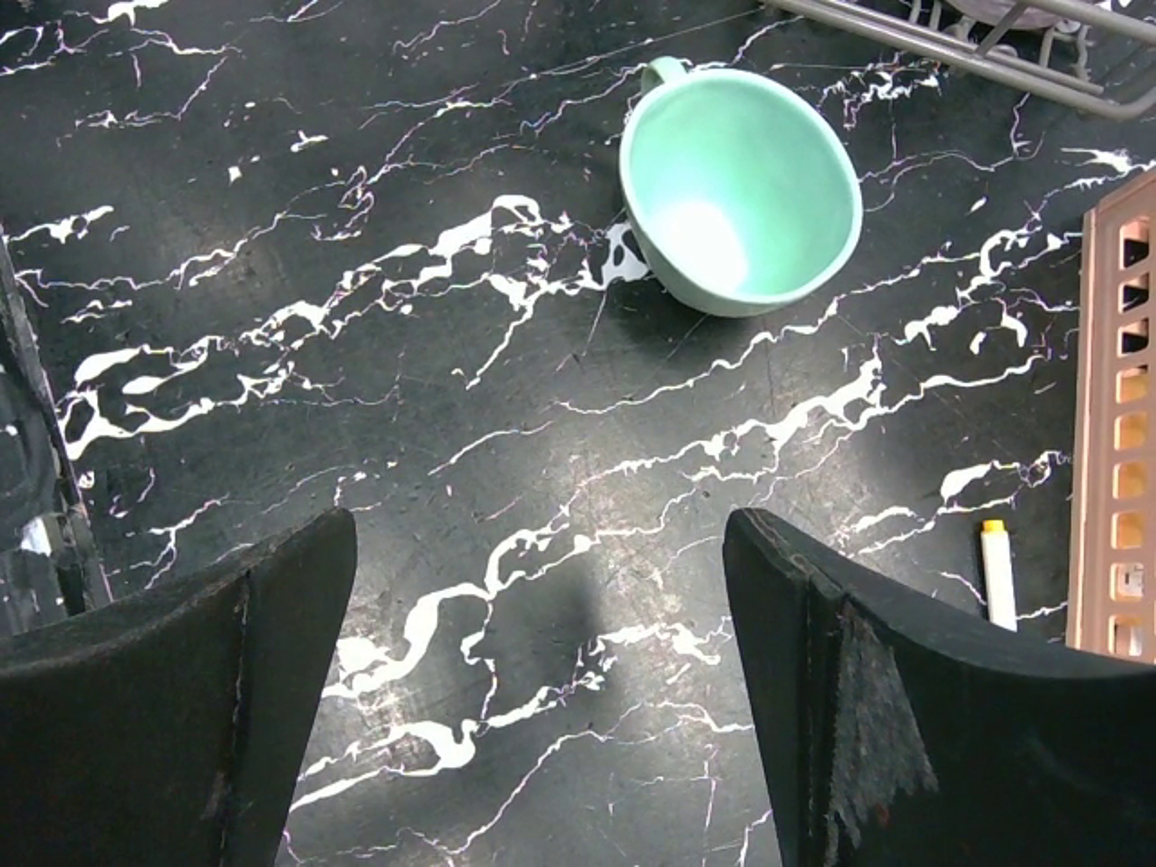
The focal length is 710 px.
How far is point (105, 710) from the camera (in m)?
0.07
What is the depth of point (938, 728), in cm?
6.8
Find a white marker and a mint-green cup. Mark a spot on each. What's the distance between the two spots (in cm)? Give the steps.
White marker: at (994, 540), depth: about 29.3 cm
Mint-green cup: at (741, 185), depth: about 29.8 cm
Difference in the image plane: about 18.2 cm
Depth difference = 29.8 - 29.3 = 0.5 cm
Distance = sqrt(difference in the image plane^2 + depth difference^2) = sqrt(18.2^2 + 0.5^2) = 18.2 cm
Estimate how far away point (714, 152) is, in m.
0.29
